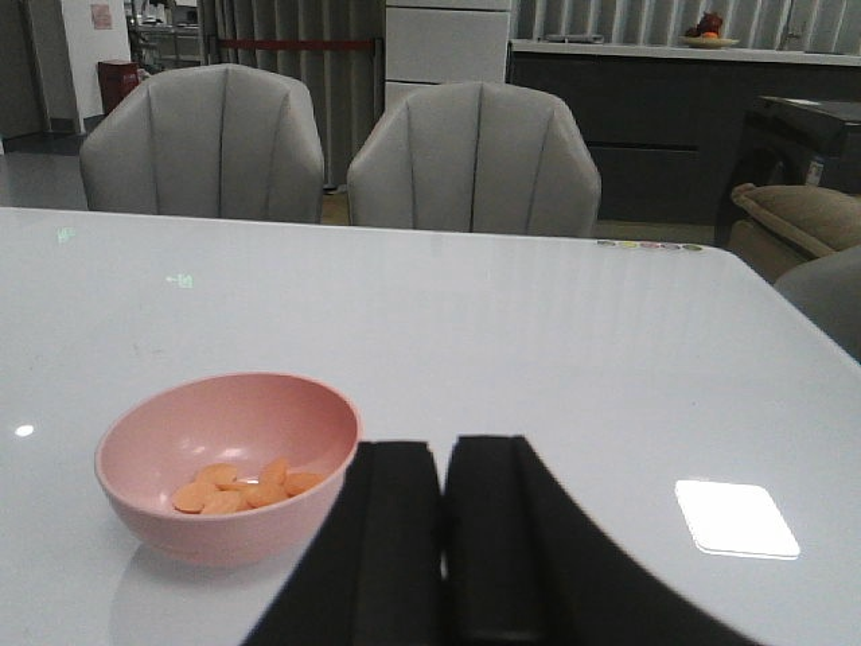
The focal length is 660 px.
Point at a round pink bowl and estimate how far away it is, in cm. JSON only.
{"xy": [249, 417], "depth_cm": 41.3}
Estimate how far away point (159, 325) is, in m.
0.610
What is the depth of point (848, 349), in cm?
67.6
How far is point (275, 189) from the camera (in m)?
1.307
